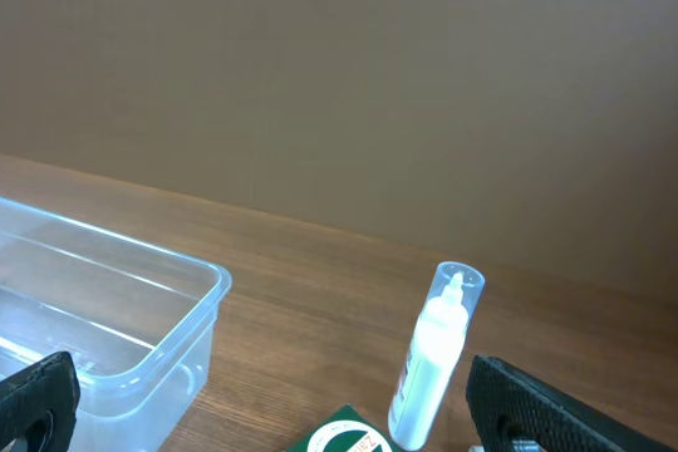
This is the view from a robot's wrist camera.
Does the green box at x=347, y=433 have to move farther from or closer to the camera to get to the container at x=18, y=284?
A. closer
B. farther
B
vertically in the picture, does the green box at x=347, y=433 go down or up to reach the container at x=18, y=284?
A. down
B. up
B
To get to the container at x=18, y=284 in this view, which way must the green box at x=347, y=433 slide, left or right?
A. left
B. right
A
